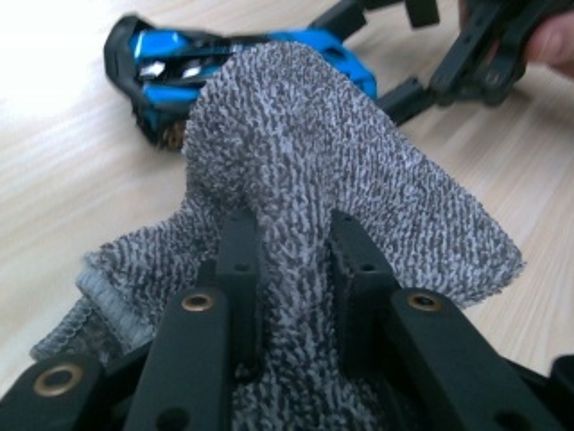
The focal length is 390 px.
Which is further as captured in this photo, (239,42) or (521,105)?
(521,105)

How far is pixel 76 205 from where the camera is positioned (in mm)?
165

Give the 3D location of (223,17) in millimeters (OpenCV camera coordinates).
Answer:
(-45, -138, 266)

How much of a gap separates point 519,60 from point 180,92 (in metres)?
0.16

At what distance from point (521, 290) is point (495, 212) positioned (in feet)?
0.15

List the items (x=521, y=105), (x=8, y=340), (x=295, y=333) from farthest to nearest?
(x=521, y=105) → (x=8, y=340) → (x=295, y=333)

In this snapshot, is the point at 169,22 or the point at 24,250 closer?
the point at 24,250

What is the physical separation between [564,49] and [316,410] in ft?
0.70

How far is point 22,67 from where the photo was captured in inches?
7.91

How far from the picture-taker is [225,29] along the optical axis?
0.851ft

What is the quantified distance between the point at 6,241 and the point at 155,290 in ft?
0.32

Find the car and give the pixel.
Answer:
[165, 67]

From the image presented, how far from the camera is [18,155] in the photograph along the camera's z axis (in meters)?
0.17

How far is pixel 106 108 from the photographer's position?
199mm

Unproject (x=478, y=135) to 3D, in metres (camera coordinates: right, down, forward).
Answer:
(0.120, -0.051, 0.258)

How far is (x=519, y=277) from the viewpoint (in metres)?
0.20

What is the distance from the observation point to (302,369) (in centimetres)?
7.4

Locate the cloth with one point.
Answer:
[318,171]

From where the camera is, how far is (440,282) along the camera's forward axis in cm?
9.4
